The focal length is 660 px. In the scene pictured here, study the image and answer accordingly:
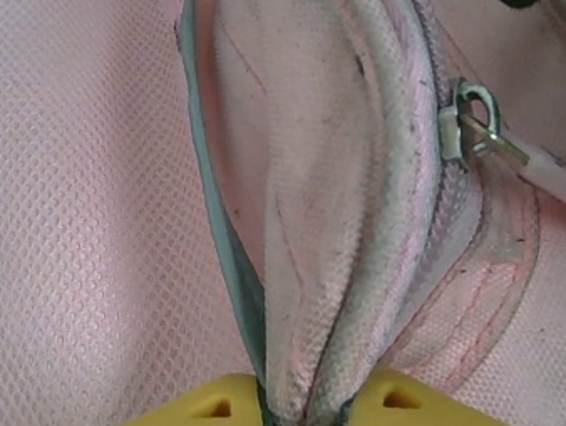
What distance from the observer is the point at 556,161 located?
0.332ft

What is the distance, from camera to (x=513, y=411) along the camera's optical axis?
9.7 cm

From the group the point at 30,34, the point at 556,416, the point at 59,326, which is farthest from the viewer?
the point at 30,34

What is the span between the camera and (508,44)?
0.409 ft

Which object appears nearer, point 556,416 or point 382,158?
point 382,158

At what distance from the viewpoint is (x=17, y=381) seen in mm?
116

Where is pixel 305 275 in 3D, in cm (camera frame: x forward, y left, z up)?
(8.0, -0.3, -0.7)

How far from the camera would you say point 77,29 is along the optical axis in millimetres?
151

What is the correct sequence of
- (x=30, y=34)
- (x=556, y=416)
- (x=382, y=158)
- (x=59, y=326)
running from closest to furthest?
1. (x=382, y=158)
2. (x=556, y=416)
3. (x=59, y=326)
4. (x=30, y=34)

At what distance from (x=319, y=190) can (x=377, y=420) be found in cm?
2.8

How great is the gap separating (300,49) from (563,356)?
60 millimetres

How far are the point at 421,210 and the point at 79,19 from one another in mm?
109

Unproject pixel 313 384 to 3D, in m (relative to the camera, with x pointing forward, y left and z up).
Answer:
(0.077, -0.004, -0.020)

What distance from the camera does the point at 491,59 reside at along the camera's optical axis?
0.404ft

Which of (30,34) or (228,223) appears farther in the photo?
(30,34)

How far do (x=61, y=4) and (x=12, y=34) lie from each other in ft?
0.045

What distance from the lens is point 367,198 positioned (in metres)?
0.078

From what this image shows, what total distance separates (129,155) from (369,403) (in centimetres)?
7.7

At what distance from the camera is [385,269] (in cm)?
7.7

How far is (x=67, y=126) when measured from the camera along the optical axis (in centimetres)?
13.7

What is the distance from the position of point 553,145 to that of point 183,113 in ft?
0.243

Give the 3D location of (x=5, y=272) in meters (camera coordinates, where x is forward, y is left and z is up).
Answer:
(0.123, 0.052, -0.011)

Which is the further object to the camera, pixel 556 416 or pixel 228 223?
pixel 228 223
